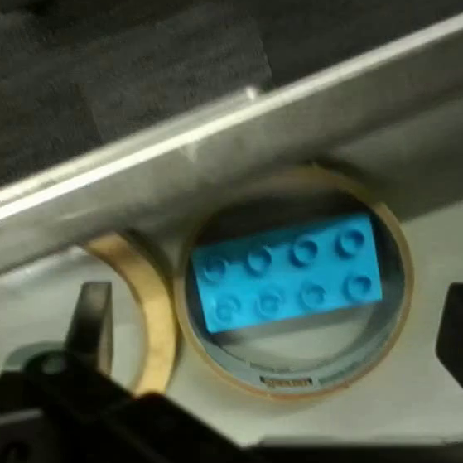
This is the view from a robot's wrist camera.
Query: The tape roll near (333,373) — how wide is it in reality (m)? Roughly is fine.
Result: ~0.09 meters
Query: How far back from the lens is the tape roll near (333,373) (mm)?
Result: ~229 millimeters
